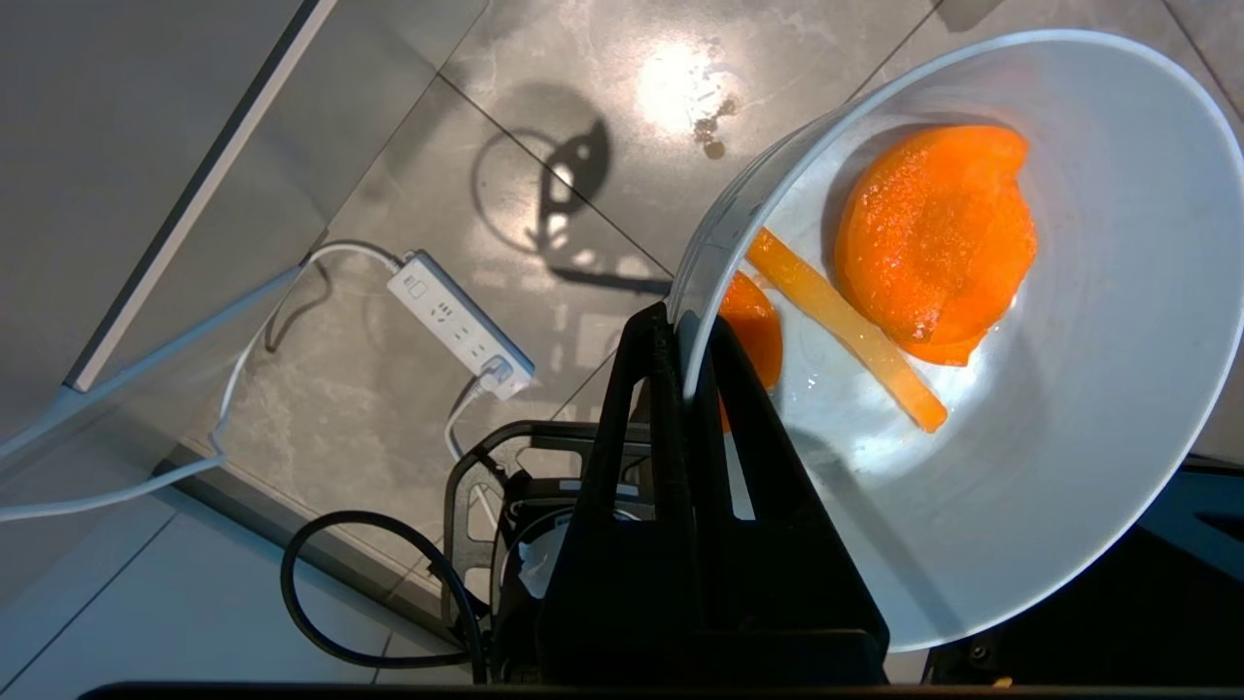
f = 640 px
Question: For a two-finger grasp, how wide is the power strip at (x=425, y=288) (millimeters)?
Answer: 63

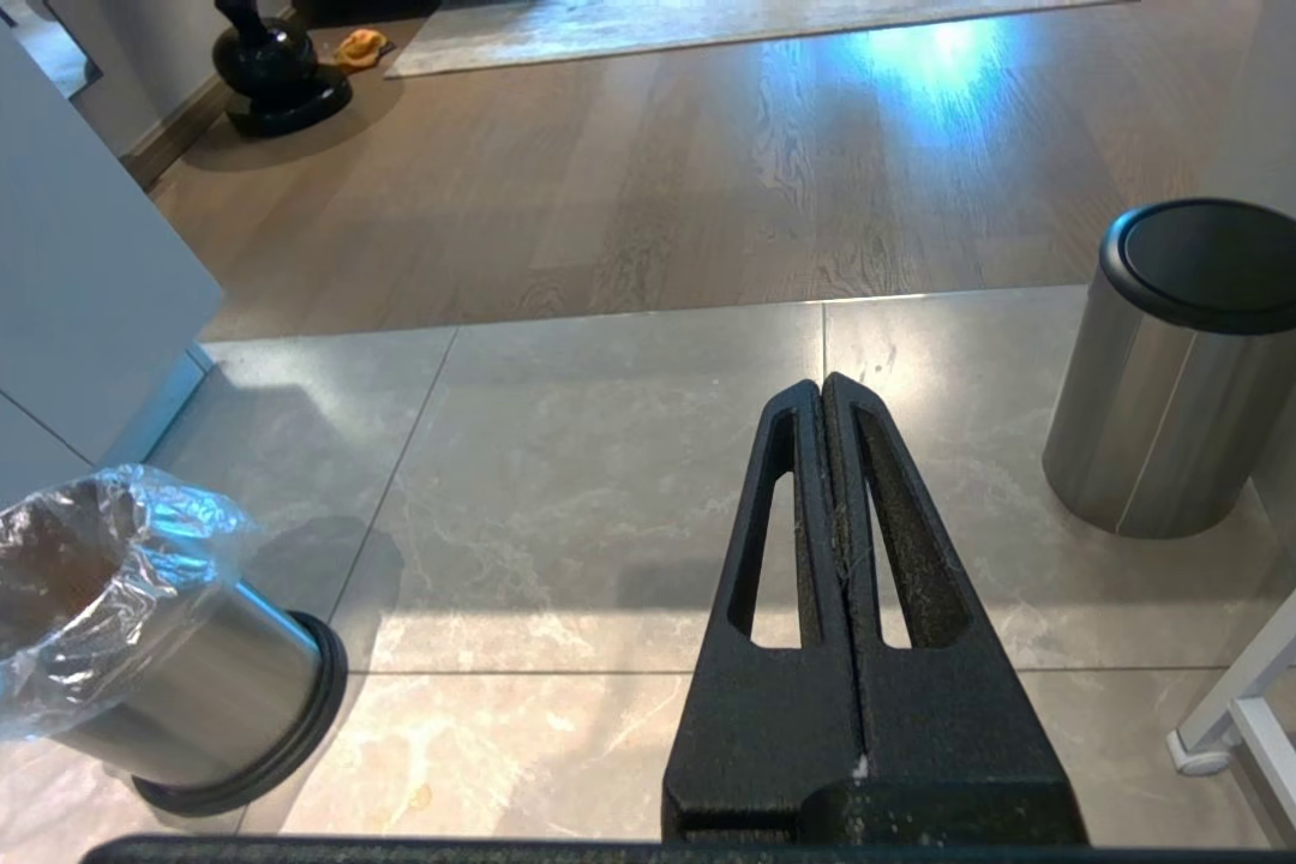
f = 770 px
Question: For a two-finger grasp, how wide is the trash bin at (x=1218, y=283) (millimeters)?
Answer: 202

